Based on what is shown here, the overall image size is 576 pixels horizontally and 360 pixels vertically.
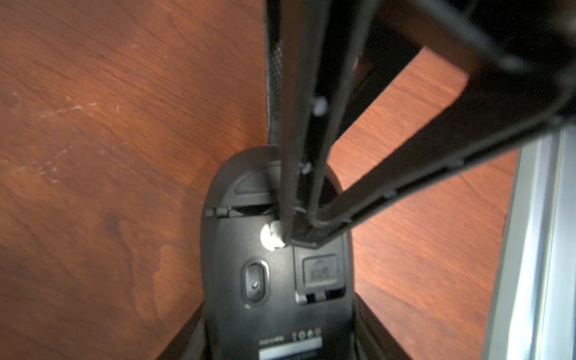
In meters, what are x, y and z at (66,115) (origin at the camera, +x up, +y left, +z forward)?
(0.032, 0.112, 0.104)

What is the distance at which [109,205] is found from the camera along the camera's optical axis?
0.321ft

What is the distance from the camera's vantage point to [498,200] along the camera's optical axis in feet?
0.44

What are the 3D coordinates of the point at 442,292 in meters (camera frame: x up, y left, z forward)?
(-0.059, -0.091, 0.115)

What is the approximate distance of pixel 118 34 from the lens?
0.12 meters

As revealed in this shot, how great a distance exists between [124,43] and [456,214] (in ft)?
0.73

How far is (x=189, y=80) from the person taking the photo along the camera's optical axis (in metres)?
0.12

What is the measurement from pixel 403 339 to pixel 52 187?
0.19 meters

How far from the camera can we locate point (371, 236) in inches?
4.53

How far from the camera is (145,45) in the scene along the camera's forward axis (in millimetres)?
117

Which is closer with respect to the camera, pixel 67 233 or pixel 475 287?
pixel 67 233

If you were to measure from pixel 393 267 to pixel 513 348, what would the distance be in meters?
0.08

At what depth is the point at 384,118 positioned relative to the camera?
13.3cm

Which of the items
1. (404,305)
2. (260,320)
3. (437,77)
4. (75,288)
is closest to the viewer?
(260,320)

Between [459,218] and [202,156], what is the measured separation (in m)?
0.16

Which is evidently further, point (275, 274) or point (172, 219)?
point (172, 219)

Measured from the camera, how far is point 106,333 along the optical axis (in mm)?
88

